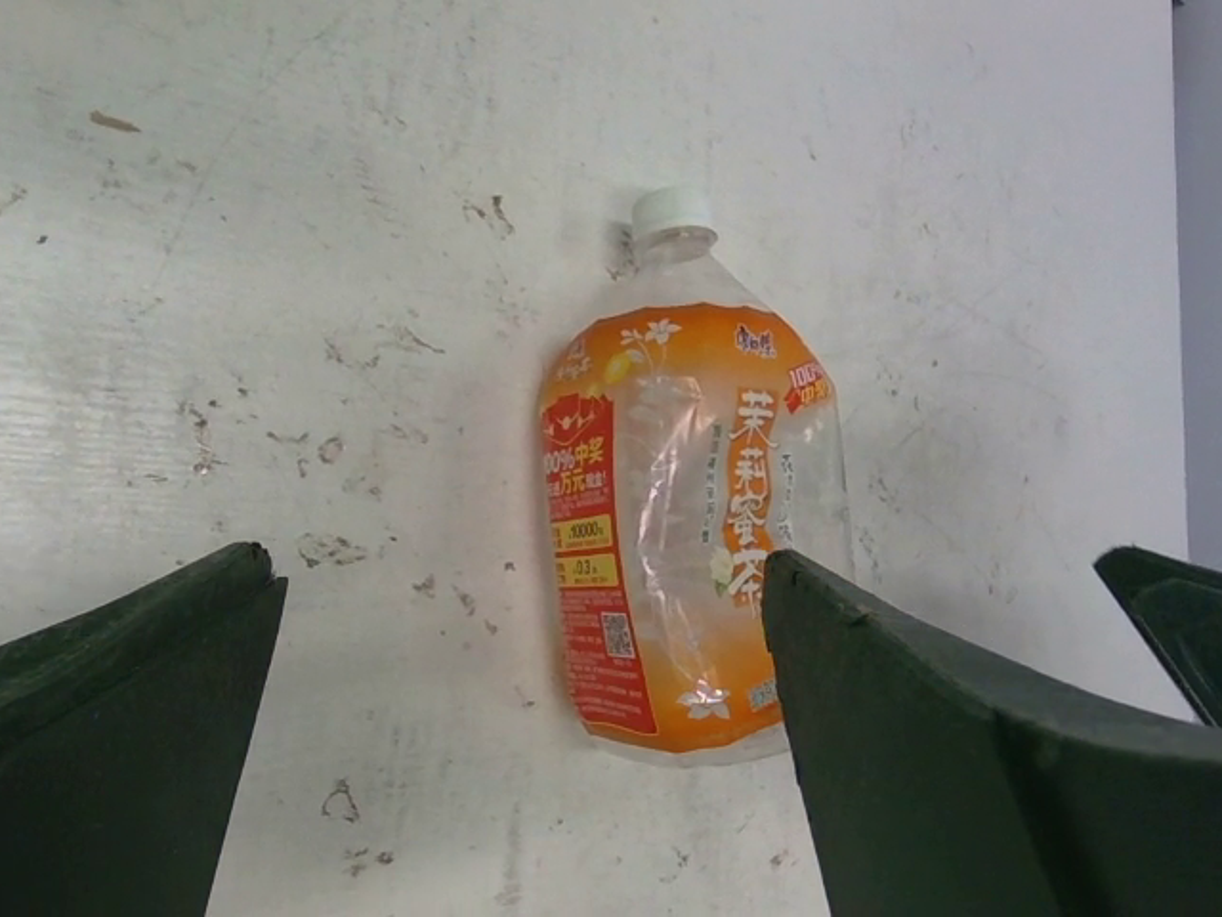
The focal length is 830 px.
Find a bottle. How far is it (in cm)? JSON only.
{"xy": [692, 419], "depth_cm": 25.6}
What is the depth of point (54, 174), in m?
0.226
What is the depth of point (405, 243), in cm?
28.2
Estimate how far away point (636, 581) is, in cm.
25.1
